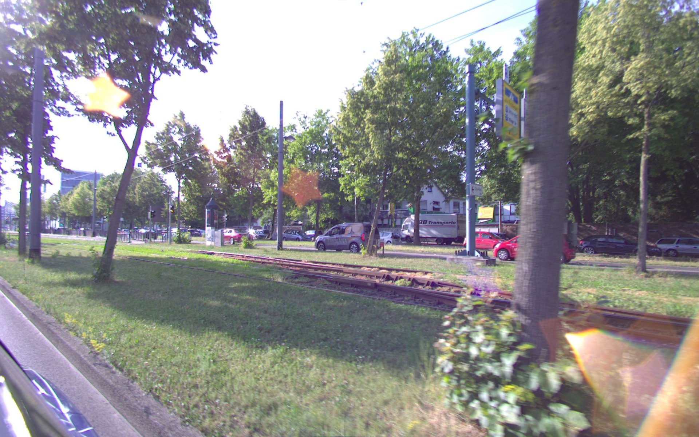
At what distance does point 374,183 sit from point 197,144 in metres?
14.7

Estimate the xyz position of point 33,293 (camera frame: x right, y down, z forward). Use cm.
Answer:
(-600, 144, 702)

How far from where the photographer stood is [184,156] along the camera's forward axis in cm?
2822

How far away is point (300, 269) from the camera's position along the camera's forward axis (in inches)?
512

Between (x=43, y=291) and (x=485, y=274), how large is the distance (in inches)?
425

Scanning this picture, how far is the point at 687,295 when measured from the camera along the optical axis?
23.3ft

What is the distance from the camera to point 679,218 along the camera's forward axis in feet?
96.6

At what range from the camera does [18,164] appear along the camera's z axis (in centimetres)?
1447

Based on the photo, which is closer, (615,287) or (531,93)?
(531,93)

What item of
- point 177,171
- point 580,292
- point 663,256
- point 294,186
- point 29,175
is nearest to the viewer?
point 580,292

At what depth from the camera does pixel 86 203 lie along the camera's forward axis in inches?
1939

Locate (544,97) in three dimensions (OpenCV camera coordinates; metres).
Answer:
(1.19, -0.69, 2.17)

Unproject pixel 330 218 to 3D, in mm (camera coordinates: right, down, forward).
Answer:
(-2115, 192, 54064)

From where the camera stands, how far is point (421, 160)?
16470 millimetres

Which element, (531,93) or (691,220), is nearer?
(531,93)

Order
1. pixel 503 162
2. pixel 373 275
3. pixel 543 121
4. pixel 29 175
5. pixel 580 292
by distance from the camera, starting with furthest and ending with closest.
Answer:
pixel 503 162
pixel 29 175
pixel 373 275
pixel 580 292
pixel 543 121

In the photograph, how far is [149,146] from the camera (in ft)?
95.8

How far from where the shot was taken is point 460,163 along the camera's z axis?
2621 cm

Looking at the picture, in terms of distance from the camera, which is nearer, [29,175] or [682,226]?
[29,175]

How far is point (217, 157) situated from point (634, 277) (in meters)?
21.9

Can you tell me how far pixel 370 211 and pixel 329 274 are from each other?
50550 mm

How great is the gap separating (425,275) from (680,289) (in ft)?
18.8

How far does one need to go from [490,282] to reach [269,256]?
1197 cm
